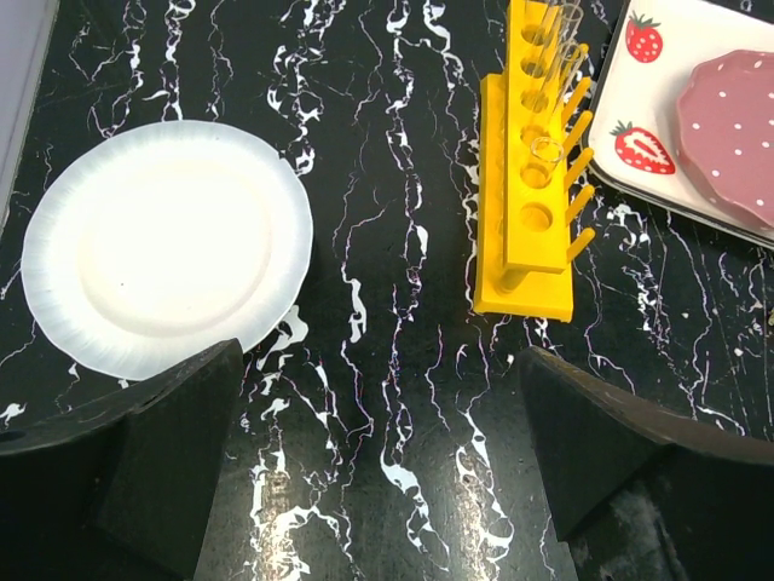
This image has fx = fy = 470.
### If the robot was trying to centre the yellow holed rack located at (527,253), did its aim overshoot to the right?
no

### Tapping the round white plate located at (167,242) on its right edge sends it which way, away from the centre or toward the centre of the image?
away from the centre

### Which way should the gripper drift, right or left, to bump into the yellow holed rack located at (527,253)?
right

